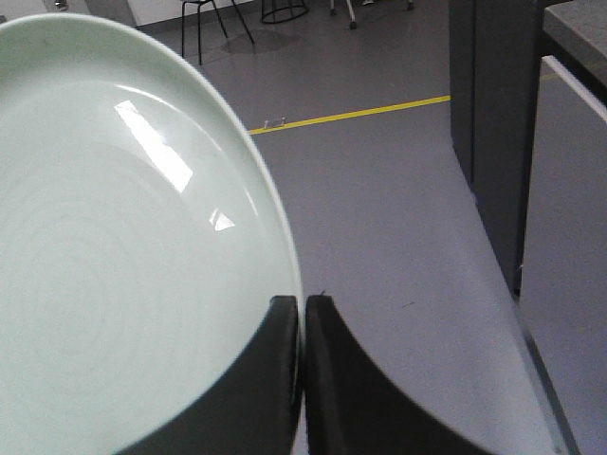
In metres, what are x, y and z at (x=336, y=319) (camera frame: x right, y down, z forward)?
(0.008, 0.024, 0.103)

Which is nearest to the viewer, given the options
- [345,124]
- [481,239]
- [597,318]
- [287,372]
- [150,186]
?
[287,372]

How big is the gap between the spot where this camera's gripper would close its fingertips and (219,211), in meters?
0.050

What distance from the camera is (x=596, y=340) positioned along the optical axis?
0.730m

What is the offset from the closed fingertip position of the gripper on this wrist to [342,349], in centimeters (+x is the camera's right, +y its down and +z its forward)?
(0.6, -0.9, -4.9)

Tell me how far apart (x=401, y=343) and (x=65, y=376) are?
47.31 inches

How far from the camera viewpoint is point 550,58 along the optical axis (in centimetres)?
79.2

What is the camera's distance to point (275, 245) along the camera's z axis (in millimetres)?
143

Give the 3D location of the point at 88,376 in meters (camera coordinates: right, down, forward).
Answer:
(-0.068, 0.053, 0.150)

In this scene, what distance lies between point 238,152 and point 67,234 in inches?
2.64

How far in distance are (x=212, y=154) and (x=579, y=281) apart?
2.606 ft

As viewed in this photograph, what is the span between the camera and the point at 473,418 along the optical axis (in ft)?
3.529

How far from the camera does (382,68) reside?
284.6cm

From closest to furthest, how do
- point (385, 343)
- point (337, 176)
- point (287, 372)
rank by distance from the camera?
point (287, 372), point (385, 343), point (337, 176)

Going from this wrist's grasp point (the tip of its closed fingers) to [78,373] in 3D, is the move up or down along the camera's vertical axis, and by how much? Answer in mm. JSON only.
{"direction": "down", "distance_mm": 22}

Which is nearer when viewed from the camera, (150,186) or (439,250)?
(150,186)

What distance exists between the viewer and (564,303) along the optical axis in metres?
0.848

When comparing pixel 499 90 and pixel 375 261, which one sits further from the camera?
pixel 375 261

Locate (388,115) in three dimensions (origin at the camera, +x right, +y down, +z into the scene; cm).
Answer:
(42.2, -46.8, 229.3)

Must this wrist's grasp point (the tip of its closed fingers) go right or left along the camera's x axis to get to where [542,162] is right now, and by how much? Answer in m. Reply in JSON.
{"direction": "right", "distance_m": 0.444}

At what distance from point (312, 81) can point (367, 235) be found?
63.12 inches

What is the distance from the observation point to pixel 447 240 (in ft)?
4.980

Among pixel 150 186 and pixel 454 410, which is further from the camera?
pixel 454 410

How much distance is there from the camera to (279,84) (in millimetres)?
3043

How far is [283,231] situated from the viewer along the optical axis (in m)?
0.140

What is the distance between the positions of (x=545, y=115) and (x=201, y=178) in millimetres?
824

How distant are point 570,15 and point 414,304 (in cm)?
84.5
